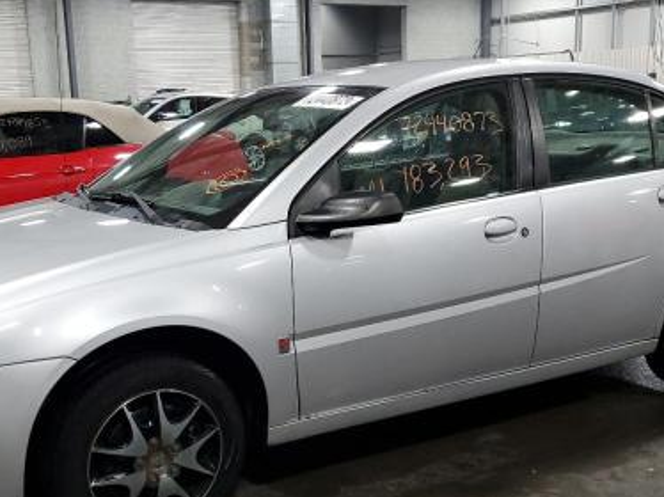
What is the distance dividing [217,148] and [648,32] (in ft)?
62.6

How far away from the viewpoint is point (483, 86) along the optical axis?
11.5ft

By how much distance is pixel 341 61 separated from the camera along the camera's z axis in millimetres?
26235

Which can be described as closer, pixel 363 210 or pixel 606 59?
pixel 363 210

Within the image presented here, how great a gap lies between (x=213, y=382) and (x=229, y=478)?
1.13 ft

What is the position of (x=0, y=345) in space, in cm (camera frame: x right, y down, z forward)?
(-93, 27, 246)

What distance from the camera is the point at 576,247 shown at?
354cm

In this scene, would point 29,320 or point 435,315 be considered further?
point 435,315

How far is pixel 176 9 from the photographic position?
19083 mm

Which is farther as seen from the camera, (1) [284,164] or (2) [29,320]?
(1) [284,164]

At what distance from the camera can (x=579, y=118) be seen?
370cm

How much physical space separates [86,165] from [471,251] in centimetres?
417

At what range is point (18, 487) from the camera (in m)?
2.53

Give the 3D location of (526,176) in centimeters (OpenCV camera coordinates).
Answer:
(74, -27, 347)

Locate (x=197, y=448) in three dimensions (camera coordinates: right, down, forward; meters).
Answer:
(-0.43, 0.64, 2.81)

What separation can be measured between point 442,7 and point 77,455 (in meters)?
22.0

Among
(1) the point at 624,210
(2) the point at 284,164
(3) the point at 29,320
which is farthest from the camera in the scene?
(1) the point at 624,210

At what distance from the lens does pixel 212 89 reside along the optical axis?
19483mm

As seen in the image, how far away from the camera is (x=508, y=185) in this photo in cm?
344

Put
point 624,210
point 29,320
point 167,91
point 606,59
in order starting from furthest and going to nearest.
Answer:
point 606,59
point 167,91
point 624,210
point 29,320

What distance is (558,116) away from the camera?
143 inches

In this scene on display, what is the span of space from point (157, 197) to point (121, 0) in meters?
15.9

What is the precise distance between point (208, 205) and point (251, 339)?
547 mm
